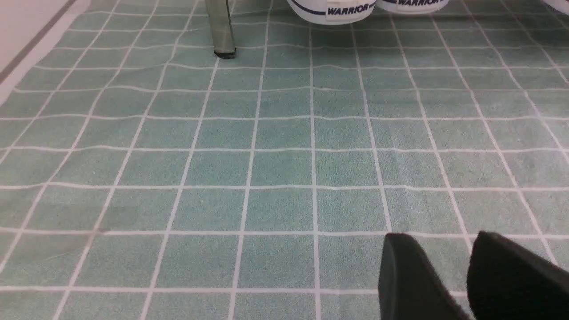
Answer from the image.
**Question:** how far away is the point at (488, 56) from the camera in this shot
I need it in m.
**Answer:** Maybe 0.405 m.

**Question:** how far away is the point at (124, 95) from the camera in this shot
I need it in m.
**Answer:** Maybe 0.371 m.

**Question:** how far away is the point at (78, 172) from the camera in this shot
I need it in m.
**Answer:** Maybe 0.303 m.

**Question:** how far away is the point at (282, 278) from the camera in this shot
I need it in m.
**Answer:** Maybe 0.238 m.

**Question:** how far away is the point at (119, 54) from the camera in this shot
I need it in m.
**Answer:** Maybe 0.425 m.

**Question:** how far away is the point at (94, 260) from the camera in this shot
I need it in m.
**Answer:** Maybe 0.250 m.

